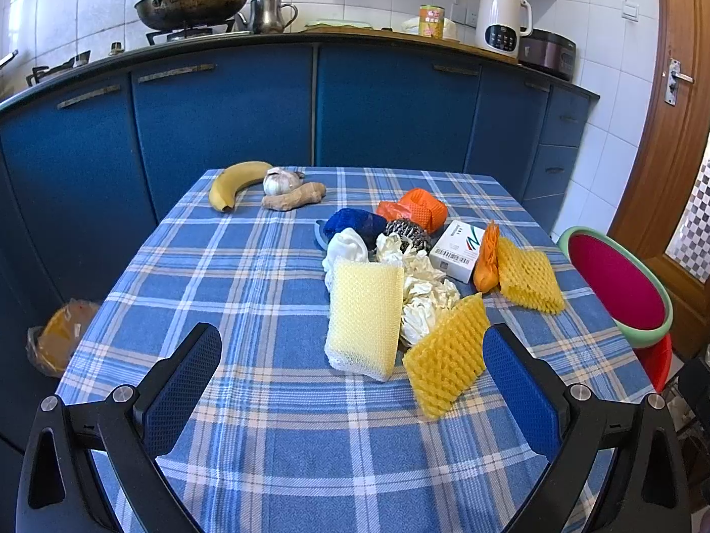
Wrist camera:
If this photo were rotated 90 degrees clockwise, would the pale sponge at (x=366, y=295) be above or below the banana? below
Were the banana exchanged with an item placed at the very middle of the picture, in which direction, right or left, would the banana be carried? right
